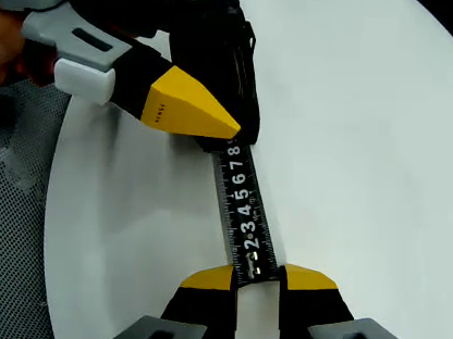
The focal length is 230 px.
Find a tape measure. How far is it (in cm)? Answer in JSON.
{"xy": [247, 234], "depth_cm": 11.1}
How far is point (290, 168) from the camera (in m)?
0.157
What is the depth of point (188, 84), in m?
0.112
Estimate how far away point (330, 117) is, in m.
0.175
